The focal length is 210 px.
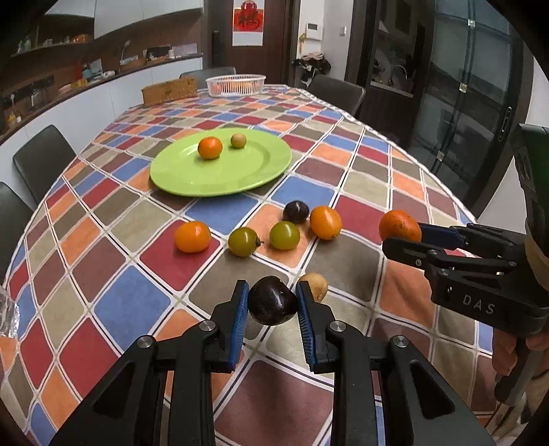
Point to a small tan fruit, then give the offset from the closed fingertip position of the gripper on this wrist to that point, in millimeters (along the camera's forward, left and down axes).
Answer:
(237, 140), offset (195, 57, -190)

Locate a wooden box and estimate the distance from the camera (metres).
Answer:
(170, 91), 0.683 metres

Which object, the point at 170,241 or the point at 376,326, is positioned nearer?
the point at 376,326

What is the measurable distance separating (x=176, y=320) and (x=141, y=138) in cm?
47.9

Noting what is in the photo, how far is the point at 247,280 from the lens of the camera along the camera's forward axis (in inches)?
7.08

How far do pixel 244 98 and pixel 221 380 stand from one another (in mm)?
825

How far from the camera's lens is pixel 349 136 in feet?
1.440

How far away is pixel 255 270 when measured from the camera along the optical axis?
187 mm

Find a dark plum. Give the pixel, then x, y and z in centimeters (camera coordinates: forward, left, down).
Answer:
(296, 212), at (21.7, -2.5, -2.2)

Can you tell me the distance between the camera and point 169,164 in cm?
28.8

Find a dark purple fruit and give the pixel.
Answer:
[272,301]

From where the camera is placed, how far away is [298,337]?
147mm

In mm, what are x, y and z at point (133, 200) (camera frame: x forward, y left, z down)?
(247, 194, -45)

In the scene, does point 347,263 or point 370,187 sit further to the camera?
point 370,187

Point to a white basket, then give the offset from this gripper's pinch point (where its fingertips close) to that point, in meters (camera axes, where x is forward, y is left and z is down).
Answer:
(236, 84), offset (0.550, 0.143, -0.626)

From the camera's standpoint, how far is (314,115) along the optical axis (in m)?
0.540

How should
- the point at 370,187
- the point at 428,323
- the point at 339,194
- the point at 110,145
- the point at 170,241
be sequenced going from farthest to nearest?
1. the point at 110,145
2. the point at 370,187
3. the point at 339,194
4. the point at 170,241
5. the point at 428,323

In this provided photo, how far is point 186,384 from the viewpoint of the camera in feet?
0.153

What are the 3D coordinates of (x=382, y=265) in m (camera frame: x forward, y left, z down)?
(0.196, -0.114, 0.033)

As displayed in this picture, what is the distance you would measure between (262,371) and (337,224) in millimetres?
149

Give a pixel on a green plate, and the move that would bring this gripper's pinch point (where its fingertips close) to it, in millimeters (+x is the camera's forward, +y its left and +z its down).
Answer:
[192,175], offset (150, 114, -118)

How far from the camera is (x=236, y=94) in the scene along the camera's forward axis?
0.711m

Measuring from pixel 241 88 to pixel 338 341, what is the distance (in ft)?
2.953
